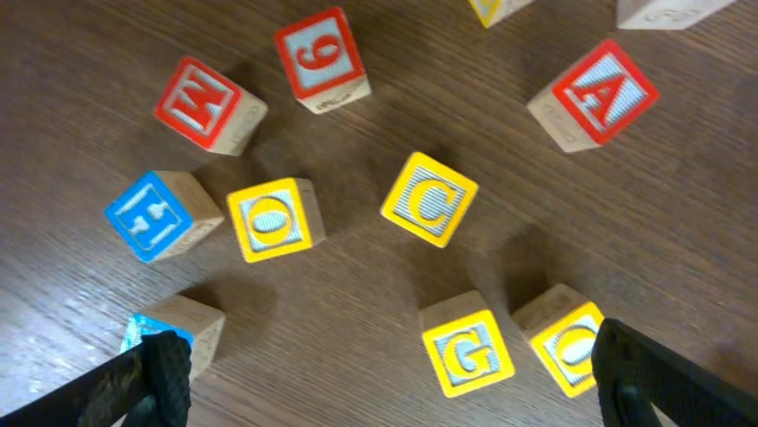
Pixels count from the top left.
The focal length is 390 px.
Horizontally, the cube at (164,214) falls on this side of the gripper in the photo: left
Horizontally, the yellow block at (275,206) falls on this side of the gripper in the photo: left
